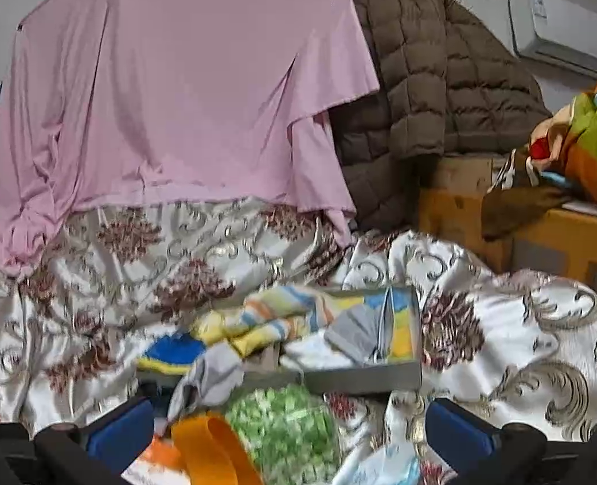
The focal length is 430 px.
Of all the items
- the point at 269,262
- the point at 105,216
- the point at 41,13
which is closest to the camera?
the point at 269,262

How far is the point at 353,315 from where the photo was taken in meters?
0.50

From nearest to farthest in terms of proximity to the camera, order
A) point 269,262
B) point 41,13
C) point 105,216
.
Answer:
point 269,262
point 105,216
point 41,13

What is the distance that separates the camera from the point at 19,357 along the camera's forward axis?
0.49 m

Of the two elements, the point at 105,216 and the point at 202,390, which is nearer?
the point at 202,390

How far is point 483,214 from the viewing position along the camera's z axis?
0.68m

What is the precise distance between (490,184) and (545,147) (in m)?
0.17

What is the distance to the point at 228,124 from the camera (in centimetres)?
124.8

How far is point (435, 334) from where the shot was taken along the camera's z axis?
1.689 feet

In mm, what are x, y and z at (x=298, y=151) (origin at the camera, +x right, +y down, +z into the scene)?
(0, -221, 1016)

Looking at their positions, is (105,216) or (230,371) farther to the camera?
(105,216)

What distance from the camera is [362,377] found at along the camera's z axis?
41.9 cm

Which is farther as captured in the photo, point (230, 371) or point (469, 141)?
point (469, 141)

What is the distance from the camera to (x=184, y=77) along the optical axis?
47.35 inches

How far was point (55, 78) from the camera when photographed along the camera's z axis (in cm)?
114.4

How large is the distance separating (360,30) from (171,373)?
0.88m

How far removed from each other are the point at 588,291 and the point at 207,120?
3.671 ft

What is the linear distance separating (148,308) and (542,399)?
626 millimetres

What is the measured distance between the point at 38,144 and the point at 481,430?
1.42 meters

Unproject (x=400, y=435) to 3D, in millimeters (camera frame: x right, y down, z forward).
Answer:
(93, 171, 346)

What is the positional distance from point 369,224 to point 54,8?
4.145ft

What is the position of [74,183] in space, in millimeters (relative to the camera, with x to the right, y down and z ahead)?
(-657, -190, 1129)

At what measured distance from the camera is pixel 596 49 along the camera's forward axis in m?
1.38
